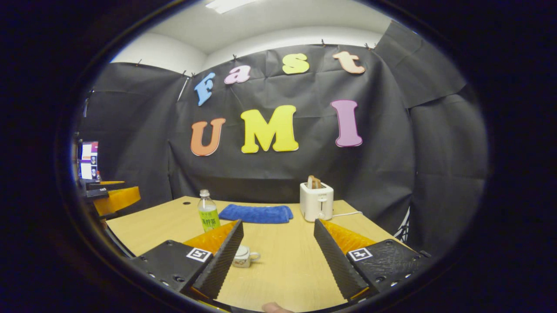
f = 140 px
camera to the toaster at (317,201) longer than camera to the bottle at (208,211)?
yes
Is distance camera to the small white teapot at (243,256) smaller than 100 millimeters?
no
What's the length of the vector from the toaster at (317,201) to the table at (283,269)?
354 millimeters
For this image, determine the depth of the table at (283,269).
287 millimeters
Depth difference? pixel (226,128) vs. the cloth at (256,213).
210 millimeters
